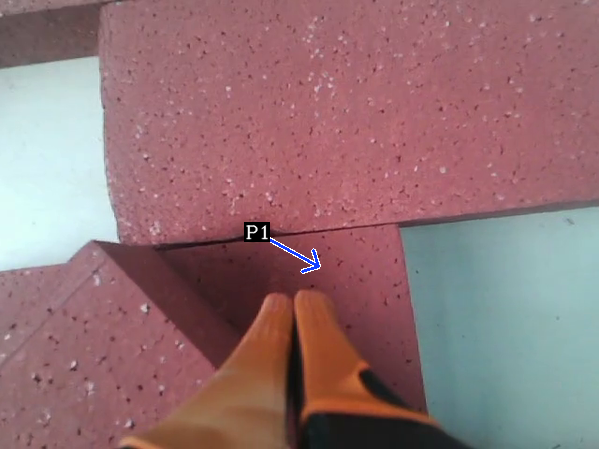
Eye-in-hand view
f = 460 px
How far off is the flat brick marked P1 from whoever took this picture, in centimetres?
19.1 centimeters
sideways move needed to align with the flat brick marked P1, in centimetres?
1.0 centimeters to the right
